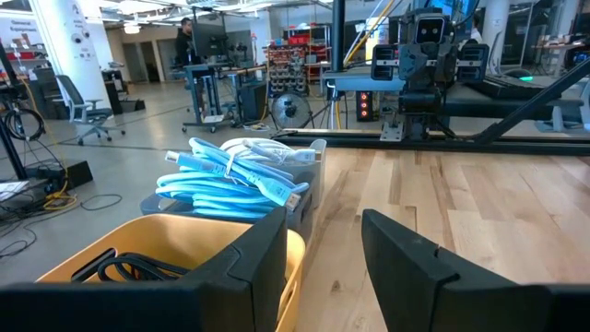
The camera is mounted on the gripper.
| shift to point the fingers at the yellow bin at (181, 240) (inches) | left: 5.6, down: 5.3 |
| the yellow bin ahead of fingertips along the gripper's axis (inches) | 7.5 |
